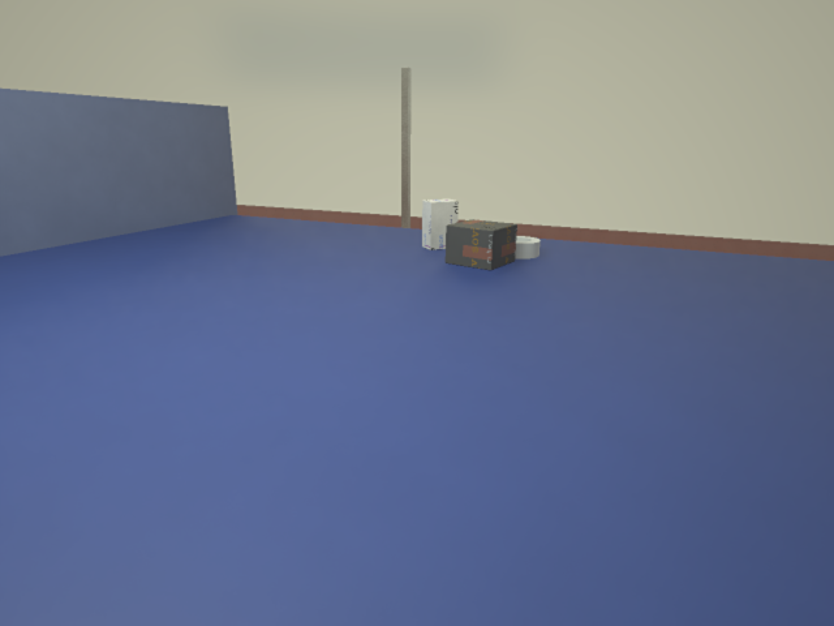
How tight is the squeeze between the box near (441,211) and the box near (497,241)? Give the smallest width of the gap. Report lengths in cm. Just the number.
4.5

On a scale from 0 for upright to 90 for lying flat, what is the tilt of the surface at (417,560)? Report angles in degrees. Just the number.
90

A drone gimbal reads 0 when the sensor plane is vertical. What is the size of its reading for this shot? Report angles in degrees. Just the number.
18

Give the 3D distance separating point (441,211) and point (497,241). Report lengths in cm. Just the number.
12.3

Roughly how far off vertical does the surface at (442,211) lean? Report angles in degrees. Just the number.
0

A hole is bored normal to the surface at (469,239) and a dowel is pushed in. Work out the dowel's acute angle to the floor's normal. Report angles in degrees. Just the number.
90

